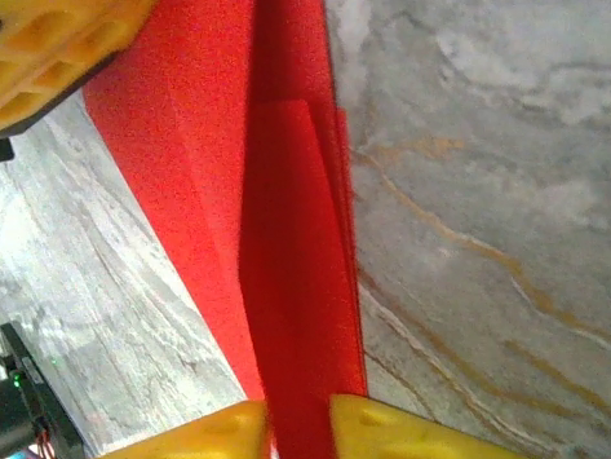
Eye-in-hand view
depth from camera for the point at (97,20)
Options: 48 millimetres | 183 millimetres | 93 millimetres | 24 millimetres
-> 93 millimetres
depth from camera for the point at (445,360)
Options: 48 millimetres | 31 millimetres | 20 millimetres | 74 millimetres
-> 74 millimetres
depth from camera for the point at (60,268)
Options: 167 millimetres | 247 millimetres
-> 247 millimetres
depth from camera for the point at (337,117)
Options: 75 millimetres | 45 millimetres | 27 millimetres | 16 millimetres
-> 75 millimetres
depth from camera for the point at (209,49)
Options: 91 millimetres | 45 millimetres | 23 millimetres | 11 millimetres
-> 91 millimetres
depth from camera for the point at (88,446)
Options: 648 millimetres | 343 millimetres | 1222 millimetres | 2305 millimetres
-> 343 millimetres
The point at (39,281) — depth?
Options: 71 millimetres | 299 millimetres | 146 millimetres
-> 299 millimetres
